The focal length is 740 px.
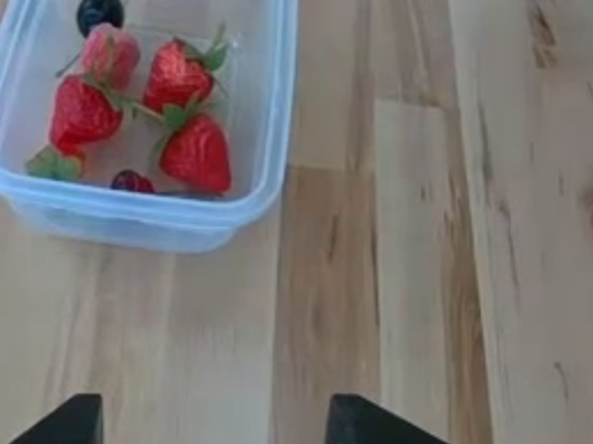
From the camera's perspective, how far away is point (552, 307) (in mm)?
336

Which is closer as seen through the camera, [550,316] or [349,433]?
[349,433]

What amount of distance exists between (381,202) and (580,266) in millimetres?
91

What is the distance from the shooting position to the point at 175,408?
0.898 feet

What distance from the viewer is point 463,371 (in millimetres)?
310

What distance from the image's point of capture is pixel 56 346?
0.276 metres

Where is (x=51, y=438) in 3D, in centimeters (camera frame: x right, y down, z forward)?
(-2.9, 2.5, 8.2)

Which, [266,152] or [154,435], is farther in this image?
[266,152]

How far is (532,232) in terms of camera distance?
358 mm

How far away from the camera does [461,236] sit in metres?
0.348

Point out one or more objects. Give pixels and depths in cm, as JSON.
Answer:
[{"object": "dark berry", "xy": [97, 12], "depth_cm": 35.8}]

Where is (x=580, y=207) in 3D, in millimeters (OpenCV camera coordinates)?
(127, -5, 371)

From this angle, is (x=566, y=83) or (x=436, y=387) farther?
(x=566, y=83)

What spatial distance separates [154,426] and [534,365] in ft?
0.516

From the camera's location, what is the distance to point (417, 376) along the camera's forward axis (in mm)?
304

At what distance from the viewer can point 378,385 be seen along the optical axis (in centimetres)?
29.8

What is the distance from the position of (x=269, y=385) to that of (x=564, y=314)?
13.3 centimetres

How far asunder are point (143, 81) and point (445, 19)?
0.169 meters
